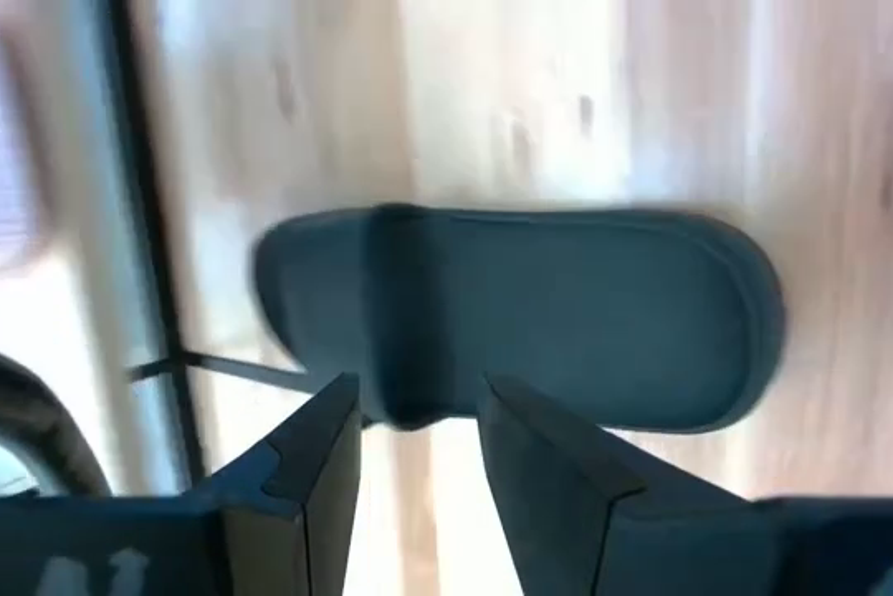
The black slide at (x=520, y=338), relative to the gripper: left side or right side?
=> Right.
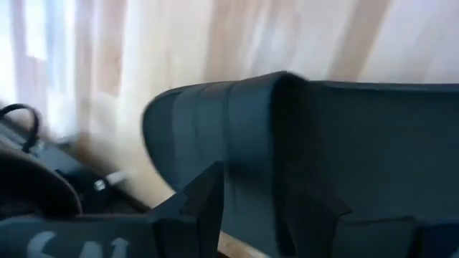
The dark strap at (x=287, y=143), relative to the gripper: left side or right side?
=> Right.
